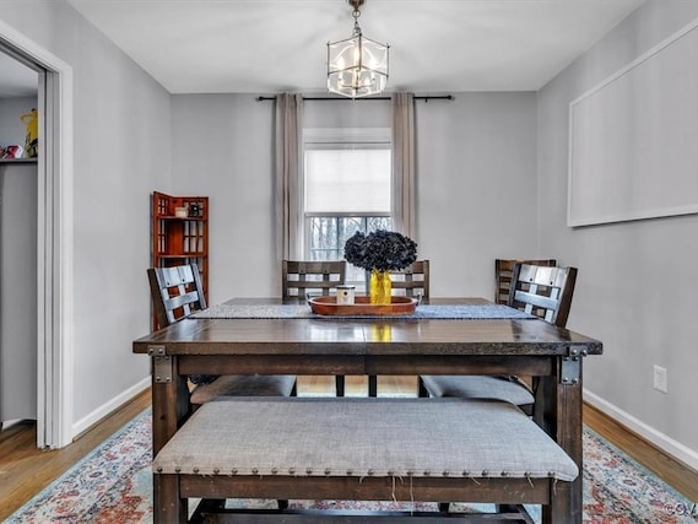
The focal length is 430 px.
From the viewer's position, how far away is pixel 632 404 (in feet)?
8.49

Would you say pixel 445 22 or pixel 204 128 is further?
pixel 204 128

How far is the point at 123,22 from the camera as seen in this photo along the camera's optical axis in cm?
271

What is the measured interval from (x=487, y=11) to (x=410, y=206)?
5.36 ft

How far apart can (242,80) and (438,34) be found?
1.69 metres

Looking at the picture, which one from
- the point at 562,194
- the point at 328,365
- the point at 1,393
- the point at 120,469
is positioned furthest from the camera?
the point at 562,194

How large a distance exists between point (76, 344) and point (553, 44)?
373cm

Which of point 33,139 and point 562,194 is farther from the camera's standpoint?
point 562,194

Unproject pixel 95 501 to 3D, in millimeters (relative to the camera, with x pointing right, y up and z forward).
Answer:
(-1073, -1011, 1794)

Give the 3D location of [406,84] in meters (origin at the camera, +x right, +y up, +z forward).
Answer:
(0.50, 1.55, 3.72)

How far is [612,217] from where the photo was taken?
2.75m

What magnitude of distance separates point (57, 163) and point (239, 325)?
165 cm

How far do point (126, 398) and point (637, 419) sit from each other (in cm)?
339

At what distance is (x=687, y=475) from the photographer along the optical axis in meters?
2.03

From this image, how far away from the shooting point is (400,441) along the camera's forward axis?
1.13 meters

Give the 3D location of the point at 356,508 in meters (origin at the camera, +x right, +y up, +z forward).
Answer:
(0.03, -1.03, 1.79)

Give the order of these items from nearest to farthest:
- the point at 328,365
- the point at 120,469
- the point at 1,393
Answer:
the point at 328,365 < the point at 120,469 < the point at 1,393

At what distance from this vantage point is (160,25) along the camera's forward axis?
108 inches

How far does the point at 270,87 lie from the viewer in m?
3.79

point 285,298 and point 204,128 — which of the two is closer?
point 285,298

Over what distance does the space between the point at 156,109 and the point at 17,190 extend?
4.95 ft

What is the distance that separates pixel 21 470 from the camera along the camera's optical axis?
6.75ft

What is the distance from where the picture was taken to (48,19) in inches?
91.1
